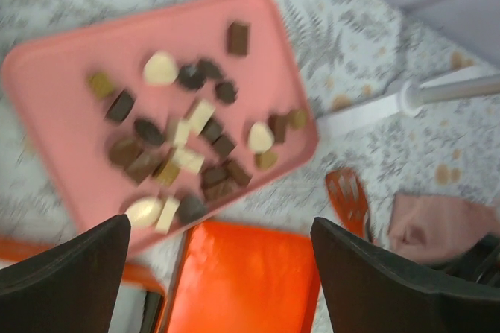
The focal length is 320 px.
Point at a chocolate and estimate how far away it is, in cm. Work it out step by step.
Location: (121, 108)
Edge pixels: (112, 120), (130, 94)
Span in the image = sqrt((130 - 112)^2 + (120 - 94)^2) = 32 px
True span: about 3.1 cm
Distance from the camera = focal length * true span / span in the image = 320 * 3.1 / 32 = 31.0 cm
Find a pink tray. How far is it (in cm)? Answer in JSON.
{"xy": [50, 63], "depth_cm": 29.3}
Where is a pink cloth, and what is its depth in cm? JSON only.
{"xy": [441, 223], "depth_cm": 56.3}
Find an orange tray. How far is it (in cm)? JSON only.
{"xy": [247, 290], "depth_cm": 40.5}
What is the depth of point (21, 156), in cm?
29.1
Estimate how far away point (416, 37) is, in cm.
52.1
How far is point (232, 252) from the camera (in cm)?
39.1
